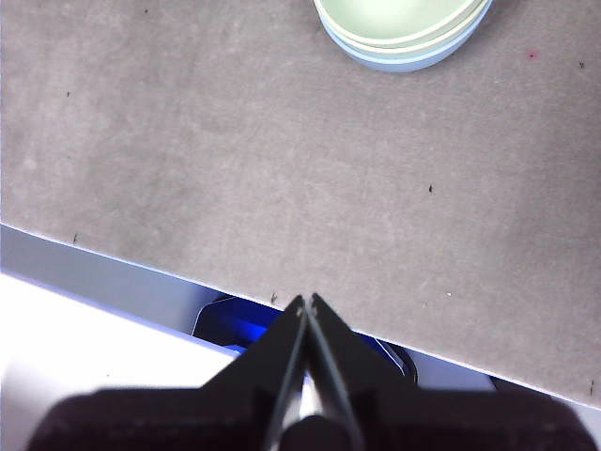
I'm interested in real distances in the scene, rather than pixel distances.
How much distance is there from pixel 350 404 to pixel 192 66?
0.41m

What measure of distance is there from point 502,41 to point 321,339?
34.6 cm

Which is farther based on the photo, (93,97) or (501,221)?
(93,97)

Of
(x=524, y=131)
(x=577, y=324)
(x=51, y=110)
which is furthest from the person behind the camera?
(x=51, y=110)

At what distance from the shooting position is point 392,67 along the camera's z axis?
332 millimetres

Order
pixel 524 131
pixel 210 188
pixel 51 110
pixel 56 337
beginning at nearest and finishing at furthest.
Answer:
1. pixel 524 131
2. pixel 210 188
3. pixel 56 337
4. pixel 51 110

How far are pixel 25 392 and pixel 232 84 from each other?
377mm

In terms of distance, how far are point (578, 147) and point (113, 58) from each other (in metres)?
0.45

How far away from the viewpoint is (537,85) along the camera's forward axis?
340mm

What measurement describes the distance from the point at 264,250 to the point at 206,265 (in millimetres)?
58

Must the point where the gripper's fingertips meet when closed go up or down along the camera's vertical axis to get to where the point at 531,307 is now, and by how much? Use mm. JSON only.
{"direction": "down", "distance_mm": 37}

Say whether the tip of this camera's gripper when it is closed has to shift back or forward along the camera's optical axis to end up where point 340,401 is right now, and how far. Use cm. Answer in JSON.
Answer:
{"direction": "back", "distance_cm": 5.2}

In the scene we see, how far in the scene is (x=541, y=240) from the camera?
326 millimetres

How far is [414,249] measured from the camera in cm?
34.8

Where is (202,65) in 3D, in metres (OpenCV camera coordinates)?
(-0.104, -0.157, 0.420)

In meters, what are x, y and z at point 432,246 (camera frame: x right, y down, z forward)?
(0.101, 0.018, 0.345)

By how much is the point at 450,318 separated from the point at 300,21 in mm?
299

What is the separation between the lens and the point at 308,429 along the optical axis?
69 millimetres

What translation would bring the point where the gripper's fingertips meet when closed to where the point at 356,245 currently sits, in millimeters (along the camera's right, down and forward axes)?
(41, -7, 227)

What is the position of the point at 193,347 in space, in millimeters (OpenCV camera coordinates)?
(-105, 113, 390)

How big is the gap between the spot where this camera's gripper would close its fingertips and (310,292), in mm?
234

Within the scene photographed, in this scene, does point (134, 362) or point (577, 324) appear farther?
point (134, 362)

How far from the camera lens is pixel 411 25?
0.35 metres

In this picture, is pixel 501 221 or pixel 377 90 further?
pixel 377 90

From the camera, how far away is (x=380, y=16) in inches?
14.45

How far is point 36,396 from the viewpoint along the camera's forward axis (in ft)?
1.41

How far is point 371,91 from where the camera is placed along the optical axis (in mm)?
375
